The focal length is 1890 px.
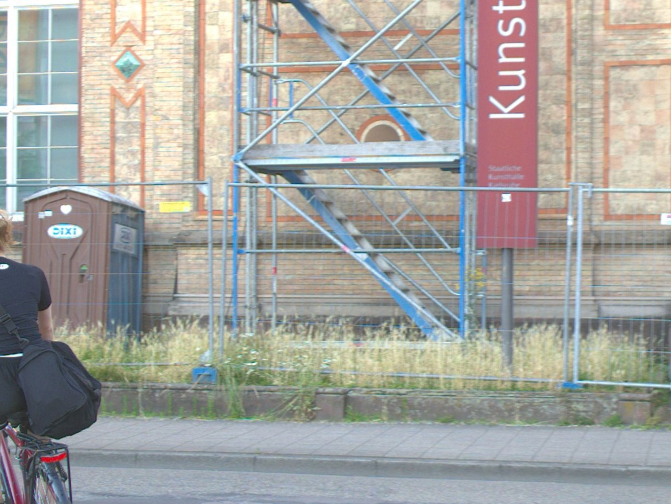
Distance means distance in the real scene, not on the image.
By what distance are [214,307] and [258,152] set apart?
2887mm

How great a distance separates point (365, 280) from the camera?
22.5 metres

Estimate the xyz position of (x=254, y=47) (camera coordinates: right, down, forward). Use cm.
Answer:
(-97, -244, 2274)

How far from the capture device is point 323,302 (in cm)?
2256

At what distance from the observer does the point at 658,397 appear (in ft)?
57.0

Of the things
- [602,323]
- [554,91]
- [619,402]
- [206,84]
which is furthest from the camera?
[206,84]

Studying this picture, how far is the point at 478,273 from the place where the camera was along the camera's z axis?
1984 centimetres

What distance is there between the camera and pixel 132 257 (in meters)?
22.8

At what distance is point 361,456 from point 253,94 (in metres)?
8.33

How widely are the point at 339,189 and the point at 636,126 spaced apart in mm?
3578

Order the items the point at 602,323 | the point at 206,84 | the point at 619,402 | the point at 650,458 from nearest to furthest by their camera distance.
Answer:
1. the point at 650,458
2. the point at 619,402
3. the point at 602,323
4. the point at 206,84

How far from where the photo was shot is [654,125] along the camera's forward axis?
2167cm

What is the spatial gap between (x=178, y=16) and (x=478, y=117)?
5638mm

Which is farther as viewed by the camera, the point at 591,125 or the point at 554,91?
the point at 591,125

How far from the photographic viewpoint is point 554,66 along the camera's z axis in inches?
731

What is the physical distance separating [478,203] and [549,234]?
154 centimetres

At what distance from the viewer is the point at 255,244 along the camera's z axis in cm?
2270

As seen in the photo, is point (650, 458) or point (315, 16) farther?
point (315, 16)

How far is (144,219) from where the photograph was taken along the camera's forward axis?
2320 cm

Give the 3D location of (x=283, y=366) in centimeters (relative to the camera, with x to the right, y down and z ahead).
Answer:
(-52, 111, 1861)

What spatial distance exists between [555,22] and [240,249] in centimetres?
381

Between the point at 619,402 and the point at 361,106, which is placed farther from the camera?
the point at 361,106

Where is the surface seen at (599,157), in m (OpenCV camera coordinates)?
(3.05, -1.08, 21.76)
